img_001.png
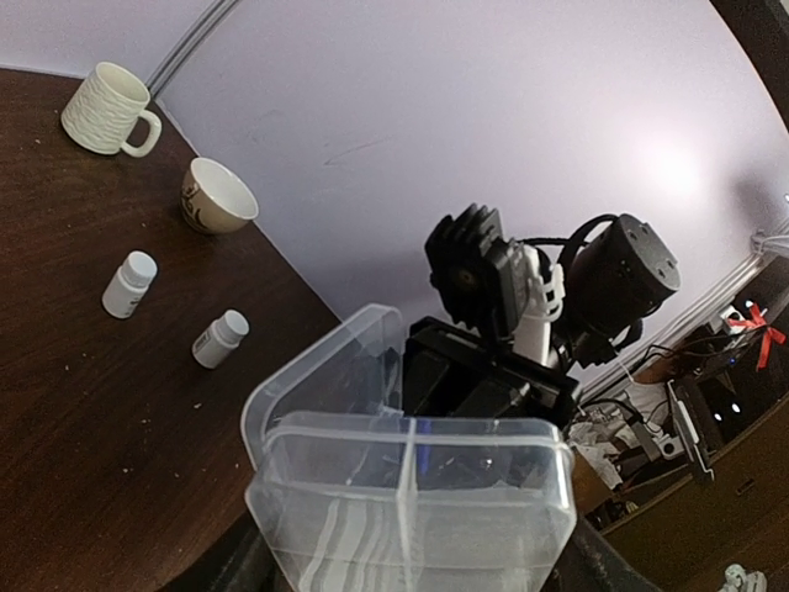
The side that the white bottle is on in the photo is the left.
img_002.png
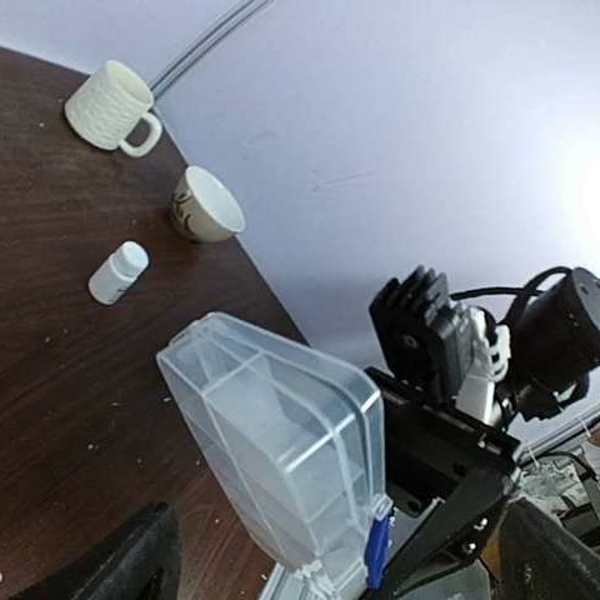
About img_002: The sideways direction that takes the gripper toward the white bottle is left.
